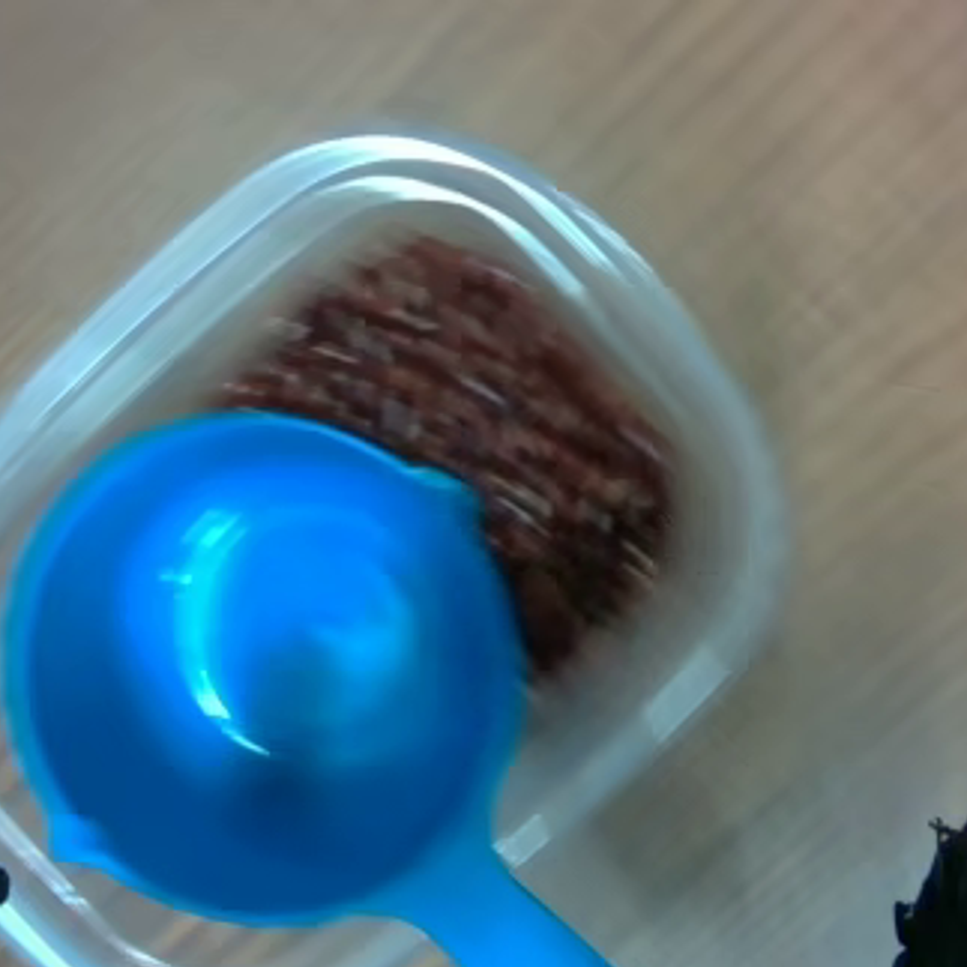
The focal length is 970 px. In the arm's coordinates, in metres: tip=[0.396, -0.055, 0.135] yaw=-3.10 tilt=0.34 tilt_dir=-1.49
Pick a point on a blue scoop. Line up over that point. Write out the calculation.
Blue scoop: pixel (264, 690)
Going straight down, the gripper lands at: (461, 686)
Offset right in the image ≈ -0.040 m
Offset up in the image ≈ -0.006 m
Image right, in the arm's axes = (cos(yaw), sin(yaw)) = (cos(-3.10), sin(-3.10)) = (-0.999, -0.042)
Image up, in the arm's axes = (-sin(yaw), cos(yaw)) = (0.042, -0.999)
Move = offset right · image right + offset up · image up = -0.040 · (-0.999, -0.042) + (-0.006) · (0.042, -0.999) = (0.040, 0.008) m
New position = tip + move = (0.396, -0.055) + (0.040, 0.008) = (0.436, -0.047) m
Length of the move = √(0.040² + 0.008²) = 0.041 m
Lined up to begin with (within 0.02 m)? 0.041 ≥ 0.02, so no
